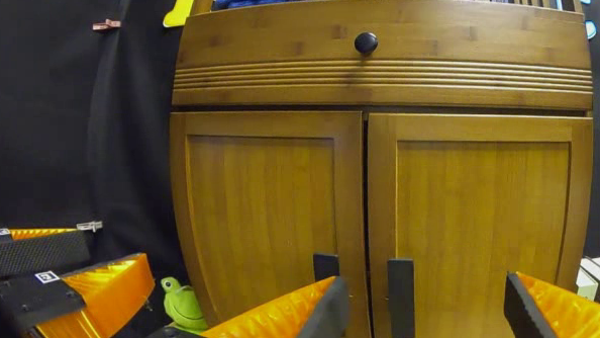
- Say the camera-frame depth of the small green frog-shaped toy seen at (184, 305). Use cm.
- 57.4 cm
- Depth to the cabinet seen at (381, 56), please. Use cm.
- 33.3 cm
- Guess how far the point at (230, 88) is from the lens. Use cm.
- 39.0 cm
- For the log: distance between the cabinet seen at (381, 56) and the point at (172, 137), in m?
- 0.299 m
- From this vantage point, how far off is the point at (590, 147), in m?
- 0.260 m
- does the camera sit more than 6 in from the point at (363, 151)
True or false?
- true
